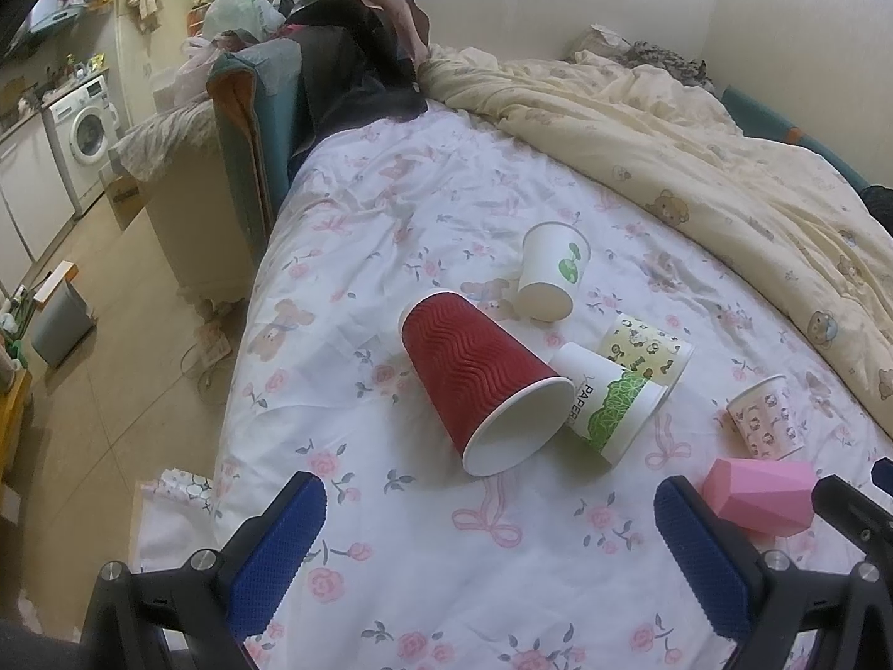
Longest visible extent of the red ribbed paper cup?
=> 5.2 inches
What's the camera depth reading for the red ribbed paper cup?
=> 8.2 inches
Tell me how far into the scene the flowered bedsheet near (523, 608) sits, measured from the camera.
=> 8.1 inches
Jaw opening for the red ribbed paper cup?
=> 2.8 inches
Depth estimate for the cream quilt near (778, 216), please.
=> 19.9 inches
